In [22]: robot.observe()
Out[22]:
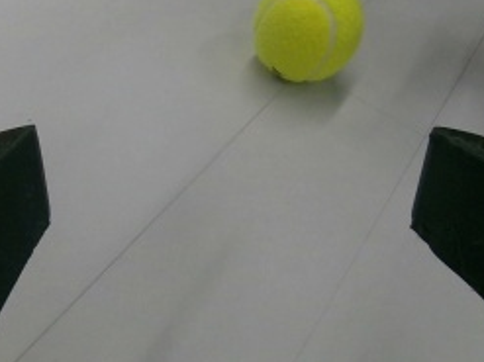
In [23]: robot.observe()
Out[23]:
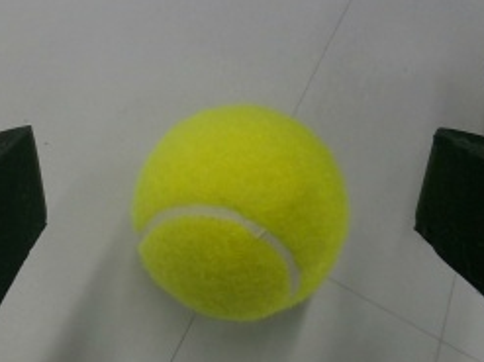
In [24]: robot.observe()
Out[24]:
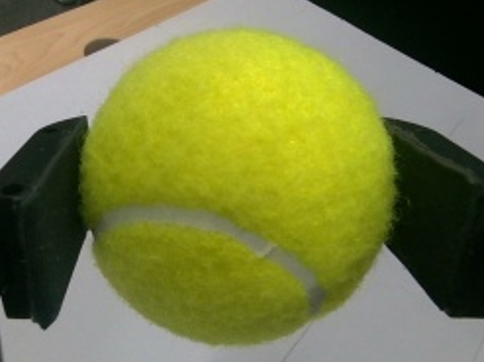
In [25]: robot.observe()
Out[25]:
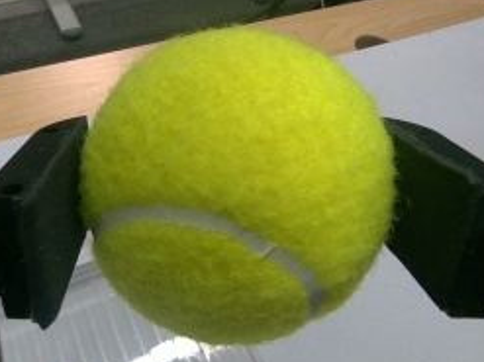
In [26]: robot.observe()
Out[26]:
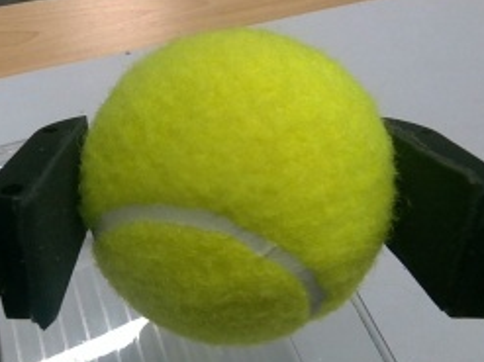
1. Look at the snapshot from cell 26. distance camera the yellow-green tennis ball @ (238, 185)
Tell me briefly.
60 millimeters from the camera.
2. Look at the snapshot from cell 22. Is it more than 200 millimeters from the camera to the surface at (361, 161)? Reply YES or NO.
YES.
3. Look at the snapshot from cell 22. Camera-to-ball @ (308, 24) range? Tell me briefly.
242 millimeters.
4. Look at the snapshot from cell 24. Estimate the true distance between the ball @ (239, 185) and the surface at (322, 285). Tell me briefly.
Just about 23 millimeters.
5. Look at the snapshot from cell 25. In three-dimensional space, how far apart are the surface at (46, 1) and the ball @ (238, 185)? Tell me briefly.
roughly 1772 millimeters
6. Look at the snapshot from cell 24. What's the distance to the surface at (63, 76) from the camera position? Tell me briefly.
I'd estimate 367 millimeters.
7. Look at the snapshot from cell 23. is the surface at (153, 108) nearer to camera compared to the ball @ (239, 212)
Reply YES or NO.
NO.
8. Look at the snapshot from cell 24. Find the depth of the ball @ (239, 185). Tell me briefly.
That's 60 millimeters.
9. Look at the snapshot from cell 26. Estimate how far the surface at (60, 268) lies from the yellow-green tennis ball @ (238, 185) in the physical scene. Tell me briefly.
It's about 45 millimeters.
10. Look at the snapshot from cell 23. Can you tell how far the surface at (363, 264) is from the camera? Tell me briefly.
Close to 180 millimeters.
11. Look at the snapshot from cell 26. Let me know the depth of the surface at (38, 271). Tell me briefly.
Depth: 74 millimeters.
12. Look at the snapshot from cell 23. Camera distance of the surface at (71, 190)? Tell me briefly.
About 158 millimeters.
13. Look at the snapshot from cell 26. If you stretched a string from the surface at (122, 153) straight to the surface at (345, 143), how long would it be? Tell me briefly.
The distance is about 34 millimeters.
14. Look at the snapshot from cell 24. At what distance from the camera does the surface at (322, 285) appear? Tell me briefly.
Roughly 69 millimeters.
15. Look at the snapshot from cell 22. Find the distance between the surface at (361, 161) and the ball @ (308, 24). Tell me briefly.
It comes to 86 millimeters.
